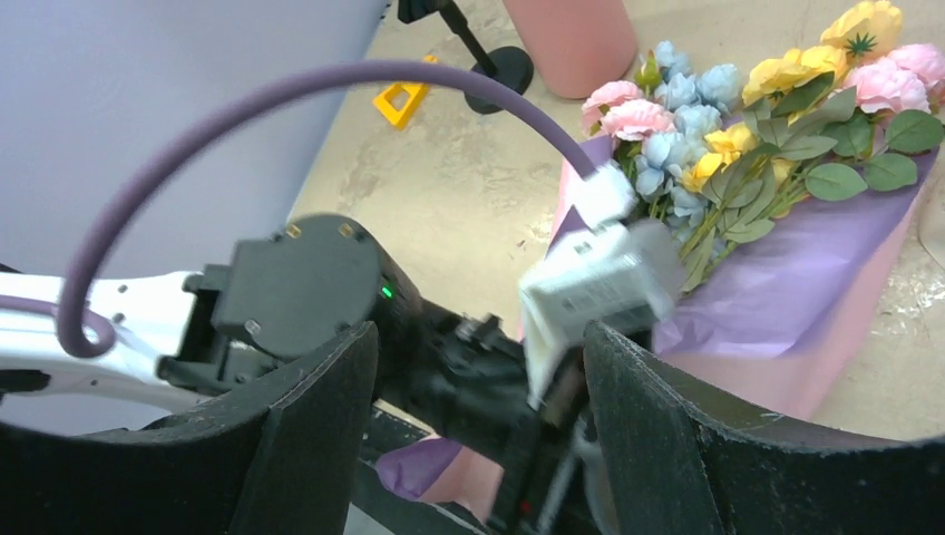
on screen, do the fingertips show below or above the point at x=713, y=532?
Above
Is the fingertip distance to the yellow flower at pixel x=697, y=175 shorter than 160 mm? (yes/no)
No
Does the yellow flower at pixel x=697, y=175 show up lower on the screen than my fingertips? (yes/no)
No
